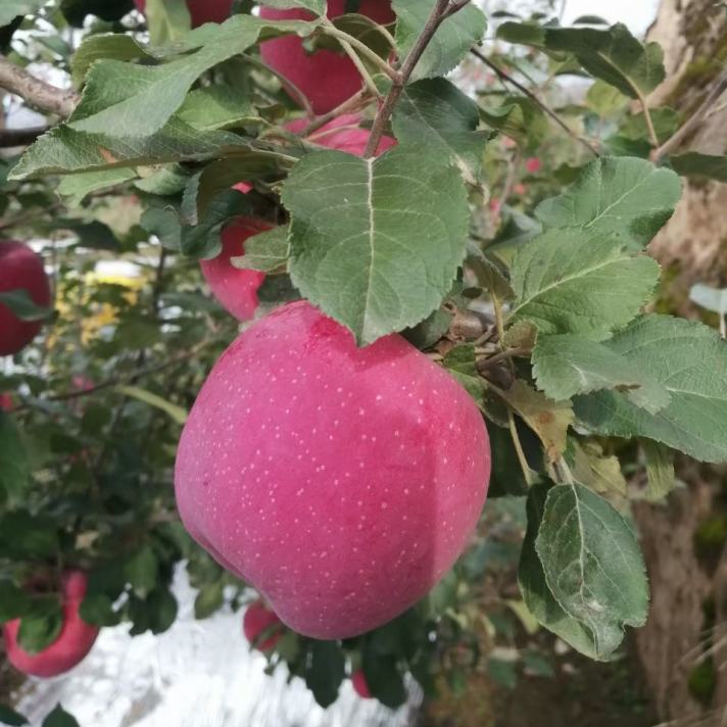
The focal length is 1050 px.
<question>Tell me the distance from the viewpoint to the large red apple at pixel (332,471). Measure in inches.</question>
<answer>About 11.5 inches.</answer>
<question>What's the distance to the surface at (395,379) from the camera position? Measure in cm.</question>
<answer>About 30.2 centimeters.</answer>
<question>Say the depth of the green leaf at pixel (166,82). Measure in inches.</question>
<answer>About 10.4 inches.</answer>
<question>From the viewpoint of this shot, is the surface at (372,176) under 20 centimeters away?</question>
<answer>No.</answer>
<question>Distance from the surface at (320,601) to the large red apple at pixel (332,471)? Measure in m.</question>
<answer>About 0.042 meters.</answer>
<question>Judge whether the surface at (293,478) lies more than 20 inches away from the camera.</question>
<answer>No.</answer>
